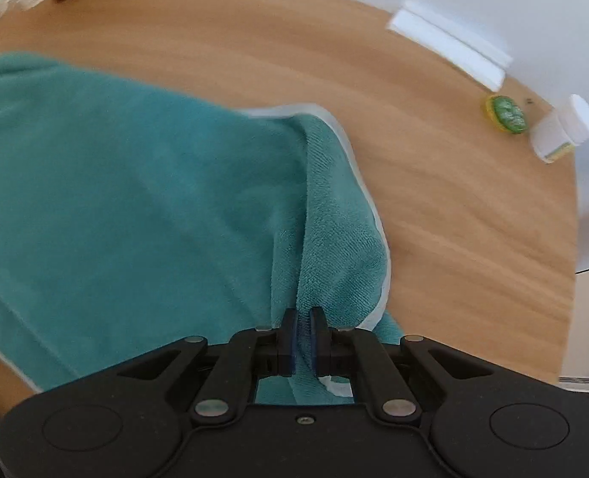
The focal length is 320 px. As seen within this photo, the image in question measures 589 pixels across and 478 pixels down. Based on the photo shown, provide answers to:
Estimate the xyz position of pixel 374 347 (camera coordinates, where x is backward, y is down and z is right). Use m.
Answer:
(-0.081, 0.029, 0.022)

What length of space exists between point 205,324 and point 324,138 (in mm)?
113

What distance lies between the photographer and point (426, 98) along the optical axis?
0.215 m

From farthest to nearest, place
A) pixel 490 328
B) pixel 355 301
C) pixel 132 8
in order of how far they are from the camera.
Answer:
pixel 132 8 → pixel 490 328 → pixel 355 301

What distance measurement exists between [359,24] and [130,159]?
0.222 metres

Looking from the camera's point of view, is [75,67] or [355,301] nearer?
[355,301]

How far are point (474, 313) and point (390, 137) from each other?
0.428 ft

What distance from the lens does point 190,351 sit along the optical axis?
0.078 m

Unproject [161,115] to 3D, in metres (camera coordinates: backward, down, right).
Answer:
(-0.190, -0.083, -0.090)

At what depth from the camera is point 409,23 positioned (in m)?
0.234

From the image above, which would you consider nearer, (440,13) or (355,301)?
(355,301)

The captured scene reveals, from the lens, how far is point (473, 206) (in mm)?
196

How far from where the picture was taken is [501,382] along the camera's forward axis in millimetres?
56

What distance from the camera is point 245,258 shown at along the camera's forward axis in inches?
6.32

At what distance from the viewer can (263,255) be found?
16.1 centimetres

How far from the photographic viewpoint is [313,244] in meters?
0.138

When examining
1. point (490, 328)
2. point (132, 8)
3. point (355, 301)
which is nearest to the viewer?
point (355, 301)

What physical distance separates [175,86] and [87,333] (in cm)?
17.5

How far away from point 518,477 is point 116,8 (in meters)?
0.408

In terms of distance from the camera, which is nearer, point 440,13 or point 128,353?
point 128,353

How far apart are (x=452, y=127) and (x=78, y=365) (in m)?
0.304

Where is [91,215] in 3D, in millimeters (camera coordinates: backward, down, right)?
(-164, -15, -124)

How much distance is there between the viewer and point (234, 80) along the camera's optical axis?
0.204 meters
